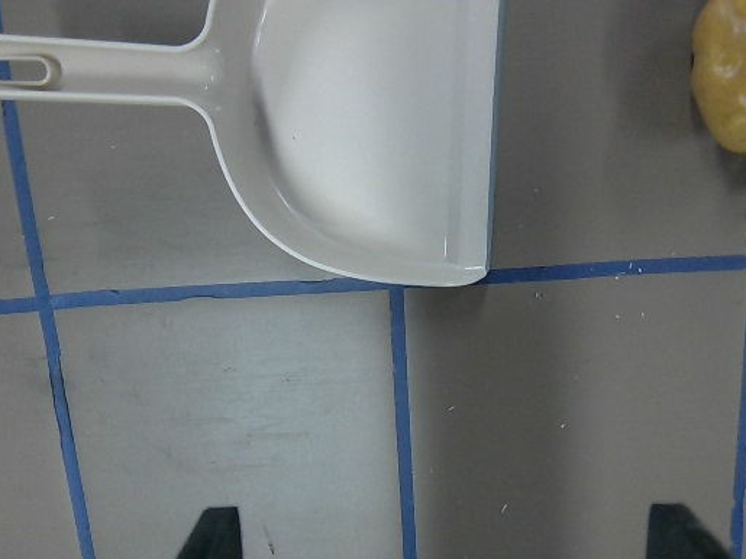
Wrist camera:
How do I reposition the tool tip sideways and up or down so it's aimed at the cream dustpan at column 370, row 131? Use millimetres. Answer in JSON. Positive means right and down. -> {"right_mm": -34, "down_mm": -116}
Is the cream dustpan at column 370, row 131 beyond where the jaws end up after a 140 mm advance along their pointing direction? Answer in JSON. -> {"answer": true}
